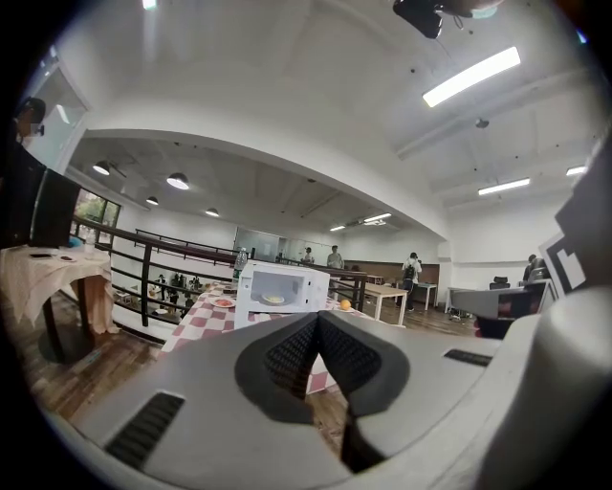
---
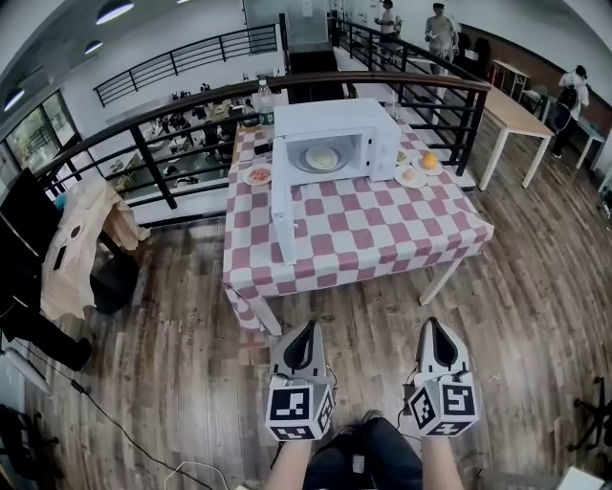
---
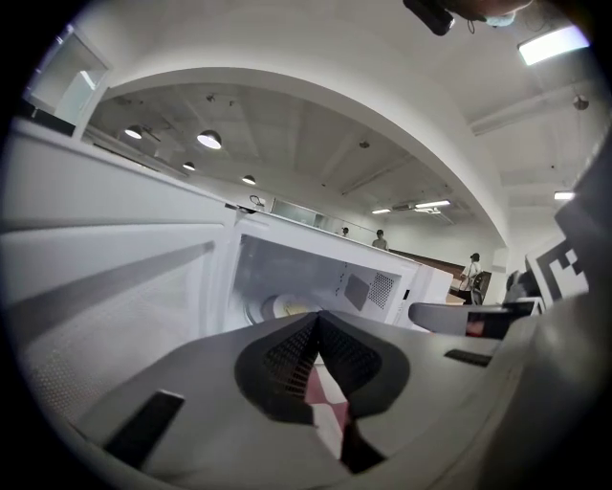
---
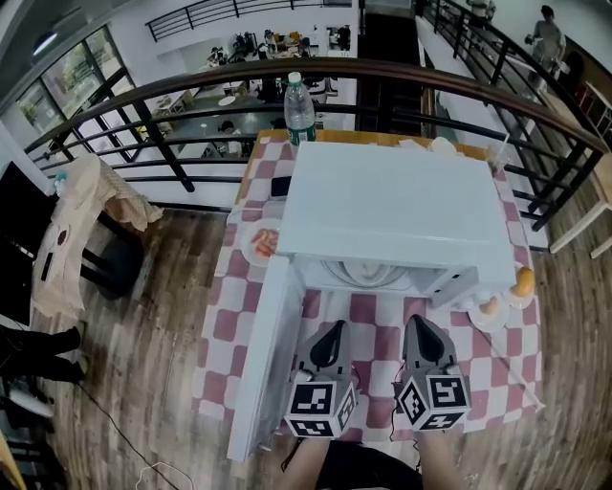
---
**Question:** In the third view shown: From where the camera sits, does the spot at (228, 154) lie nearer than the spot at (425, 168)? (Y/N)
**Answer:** N

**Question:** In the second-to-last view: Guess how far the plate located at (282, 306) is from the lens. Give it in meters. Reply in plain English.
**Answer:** The distance between the camera and the plate located at (282, 306) comes out to 0.33 metres.

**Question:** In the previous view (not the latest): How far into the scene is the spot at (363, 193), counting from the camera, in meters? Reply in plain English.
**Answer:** Measured from the camera, the spot at (363, 193) is 4.28 metres away.

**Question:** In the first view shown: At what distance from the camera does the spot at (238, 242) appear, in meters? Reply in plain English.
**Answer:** The spot at (238, 242) has a depth from the camera of 4.81 metres.

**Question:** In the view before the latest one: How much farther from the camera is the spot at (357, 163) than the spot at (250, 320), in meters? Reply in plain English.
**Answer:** How much farther the spot at (357, 163) is than the spot at (250, 320) from the camera: 2.80 metres.

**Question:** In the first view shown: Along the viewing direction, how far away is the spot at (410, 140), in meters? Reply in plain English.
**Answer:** The camera depth at the spot at (410, 140) is 2.02 metres.

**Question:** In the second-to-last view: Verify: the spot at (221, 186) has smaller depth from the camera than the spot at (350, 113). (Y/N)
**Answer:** N

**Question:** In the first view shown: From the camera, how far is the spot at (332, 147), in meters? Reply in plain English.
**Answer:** The z-distance from the camera to the spot at (332, 147) is 1.80 metres.

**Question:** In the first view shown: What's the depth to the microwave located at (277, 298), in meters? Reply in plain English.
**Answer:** From the lens, the microwave located at (277, 298) is about 0.82 metres away.

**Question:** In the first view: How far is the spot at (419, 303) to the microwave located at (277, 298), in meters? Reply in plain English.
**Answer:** The segment joining the spot at (419, 303) and the microwave located at (277, 298) has a length of 5.14 metres.

